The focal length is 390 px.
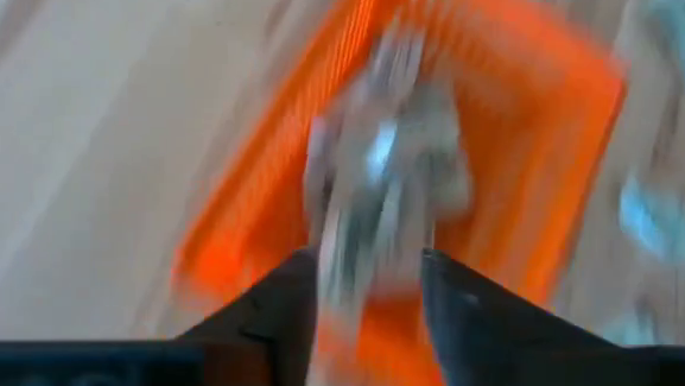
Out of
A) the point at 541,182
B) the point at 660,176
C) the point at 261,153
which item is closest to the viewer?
the point at 261,153

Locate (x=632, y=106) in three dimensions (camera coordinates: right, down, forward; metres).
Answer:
(0.176, -0.052, 0.233)

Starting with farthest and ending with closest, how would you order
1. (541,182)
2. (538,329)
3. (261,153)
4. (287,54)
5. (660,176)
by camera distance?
(660,176), (287,54), (541,182), (261,153), (538,329)

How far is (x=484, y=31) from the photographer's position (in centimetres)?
16.7

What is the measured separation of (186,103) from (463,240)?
0.144m

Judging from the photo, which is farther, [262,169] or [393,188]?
[393,188]

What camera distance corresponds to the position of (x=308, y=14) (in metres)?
0.195

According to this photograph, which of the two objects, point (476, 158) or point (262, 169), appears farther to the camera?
point (476, 158)

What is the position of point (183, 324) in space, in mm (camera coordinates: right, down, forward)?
(-66, 55, 158)

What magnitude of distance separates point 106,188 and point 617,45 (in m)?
0.294

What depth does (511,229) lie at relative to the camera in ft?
0.533

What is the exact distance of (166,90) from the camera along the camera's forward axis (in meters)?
0.173

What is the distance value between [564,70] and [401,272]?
0.112 meters

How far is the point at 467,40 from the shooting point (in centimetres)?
17.5

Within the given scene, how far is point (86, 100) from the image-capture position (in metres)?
0.164

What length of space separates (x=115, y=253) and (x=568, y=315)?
0.219 m

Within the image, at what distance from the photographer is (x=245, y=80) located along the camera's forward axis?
0.182 metres

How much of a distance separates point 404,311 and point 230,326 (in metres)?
0.126

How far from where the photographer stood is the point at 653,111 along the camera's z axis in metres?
0.236

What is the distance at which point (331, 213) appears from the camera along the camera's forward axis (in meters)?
0.149

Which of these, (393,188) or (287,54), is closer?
(393,188)

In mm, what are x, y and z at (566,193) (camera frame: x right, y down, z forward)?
(85, 0, 145)

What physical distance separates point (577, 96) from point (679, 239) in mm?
130
